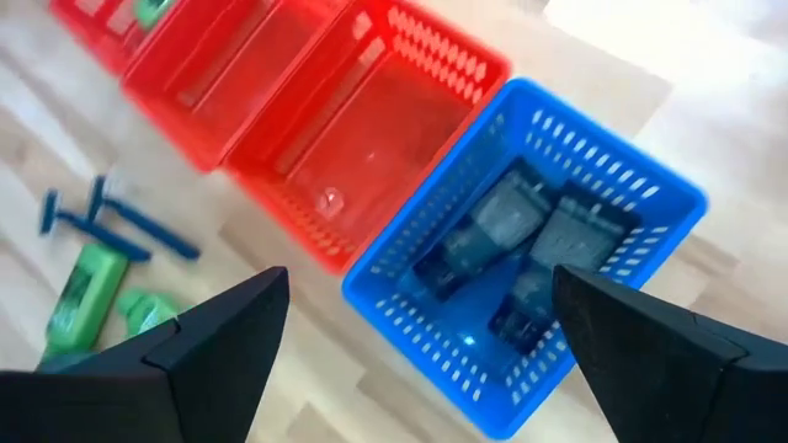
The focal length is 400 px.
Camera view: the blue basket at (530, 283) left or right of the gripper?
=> Right.
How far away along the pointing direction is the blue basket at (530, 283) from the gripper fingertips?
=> Something like 10.4 centimetres.
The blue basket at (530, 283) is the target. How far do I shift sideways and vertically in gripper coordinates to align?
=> Move 6.8 centimetres right and 5.8 centimetres down.
